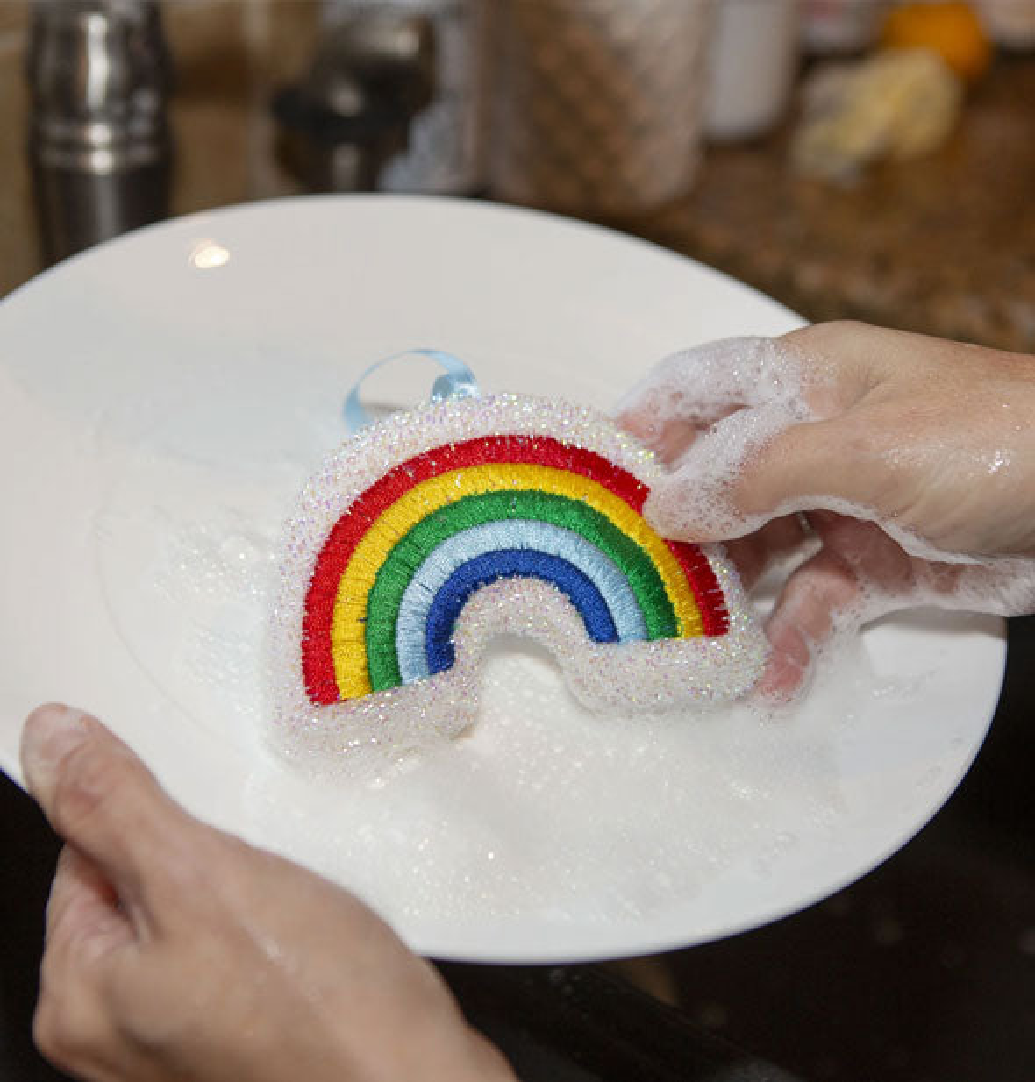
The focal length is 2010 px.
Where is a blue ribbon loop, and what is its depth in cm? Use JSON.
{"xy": [439, 388], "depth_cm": 46.4}
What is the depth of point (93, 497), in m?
0.440
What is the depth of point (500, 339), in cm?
50.4
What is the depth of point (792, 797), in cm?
41.7
